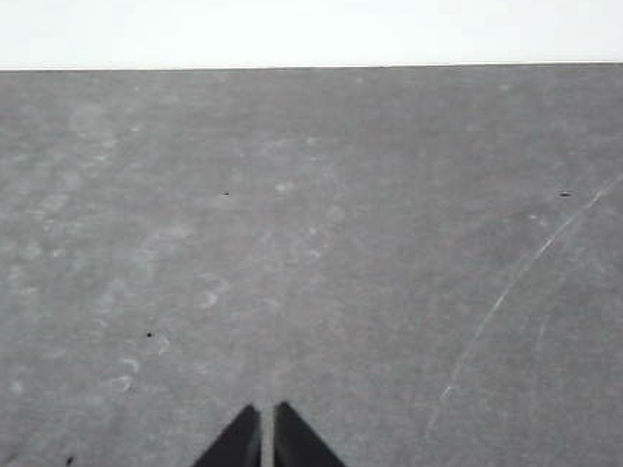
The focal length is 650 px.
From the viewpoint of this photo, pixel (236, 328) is 33.2 cm away.
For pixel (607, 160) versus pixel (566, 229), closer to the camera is pixel (566, 229).
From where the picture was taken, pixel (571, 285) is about 36.7 cm away.
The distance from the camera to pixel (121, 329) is 33.1 cm.
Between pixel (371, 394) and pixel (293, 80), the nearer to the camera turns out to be pixel (371, 394).
